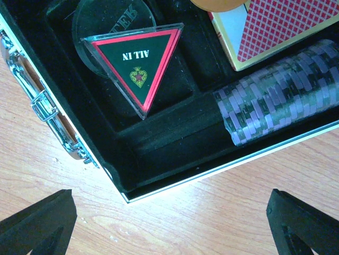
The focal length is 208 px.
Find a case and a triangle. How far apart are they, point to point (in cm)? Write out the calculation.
Case: pixel (174, 183), depth ≈ 15.6 cm
Triangle: pixel (138, 64), depth ≈ 14.4 cm
Difference in the image plane ≈ 8.9 cm
Depth difference = 15.6 − 14.4 = 1.2 cm
Straight-line distance = √(difference in the image plane² + depth difference²) = √(8.9² + 1.2²) = 9.0 cm
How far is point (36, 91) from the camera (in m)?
0.175
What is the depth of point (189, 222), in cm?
20.7
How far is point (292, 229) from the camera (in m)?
0.077
